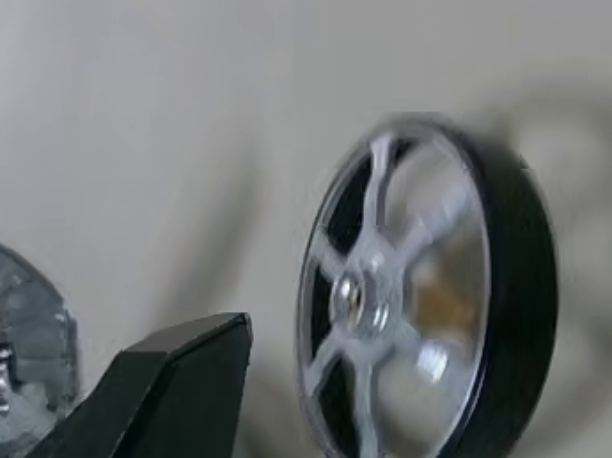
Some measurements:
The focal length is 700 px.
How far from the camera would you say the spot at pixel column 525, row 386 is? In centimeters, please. About 12.6 cm.
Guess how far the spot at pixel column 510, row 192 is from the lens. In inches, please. About 5.1 in.
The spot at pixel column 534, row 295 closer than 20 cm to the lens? Yes.
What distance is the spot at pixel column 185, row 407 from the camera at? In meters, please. About 0.077 m.
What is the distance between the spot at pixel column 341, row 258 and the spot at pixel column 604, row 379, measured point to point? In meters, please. About 0.068 m.
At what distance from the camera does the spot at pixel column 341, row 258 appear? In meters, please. About 0.172 m.
